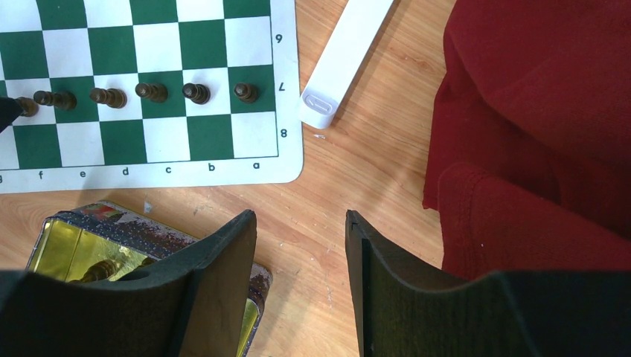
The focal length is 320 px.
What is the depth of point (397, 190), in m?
0.267
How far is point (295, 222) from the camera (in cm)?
27.3
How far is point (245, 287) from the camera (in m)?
0.124
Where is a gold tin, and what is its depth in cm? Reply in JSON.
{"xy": [55, 237], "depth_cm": 23.6}
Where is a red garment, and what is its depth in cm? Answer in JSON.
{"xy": [536, 111], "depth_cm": 14.2}
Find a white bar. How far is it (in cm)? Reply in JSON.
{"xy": [346, 56], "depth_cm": 23.5}
